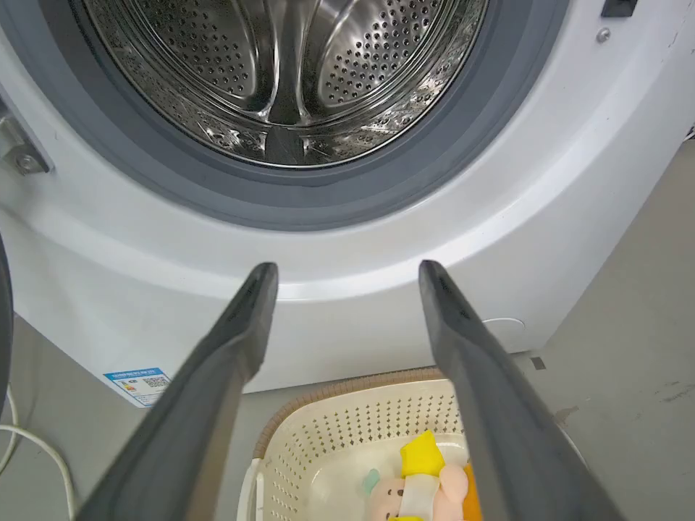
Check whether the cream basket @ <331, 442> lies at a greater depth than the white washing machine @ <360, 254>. Yes.
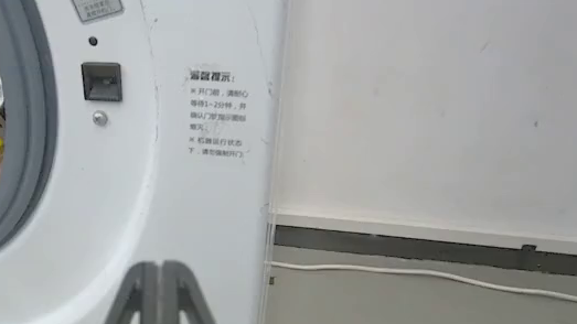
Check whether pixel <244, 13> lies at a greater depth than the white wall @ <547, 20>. No.
